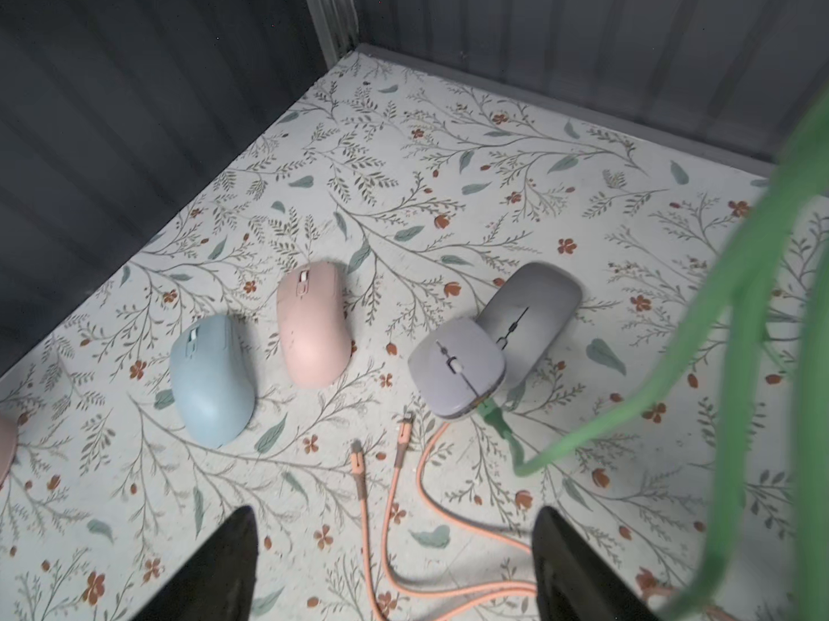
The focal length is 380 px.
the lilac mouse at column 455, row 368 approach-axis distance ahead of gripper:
0.16 m.
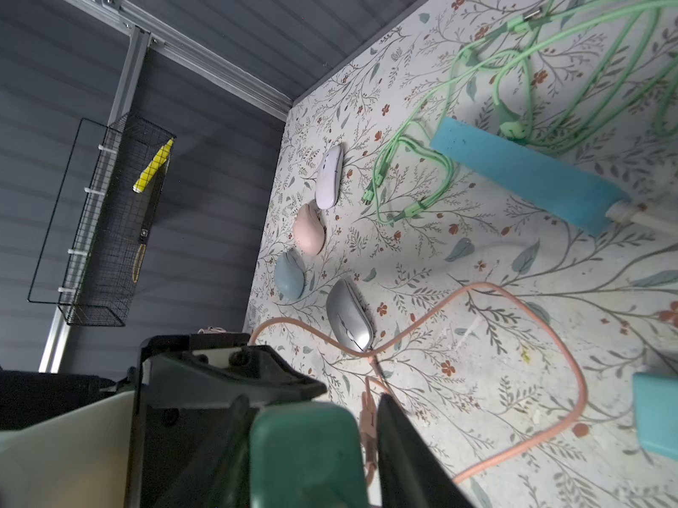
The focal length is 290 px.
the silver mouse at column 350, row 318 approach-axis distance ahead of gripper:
0.25 m.
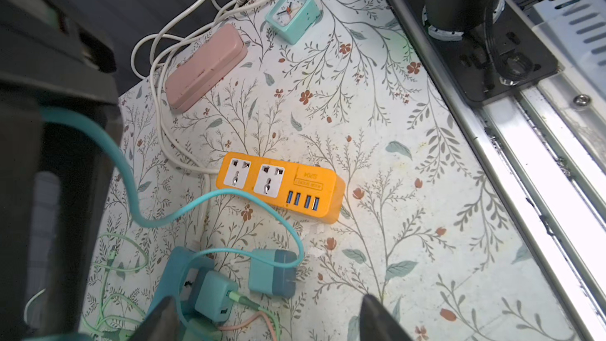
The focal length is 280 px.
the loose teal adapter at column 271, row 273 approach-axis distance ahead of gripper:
0.14 m.
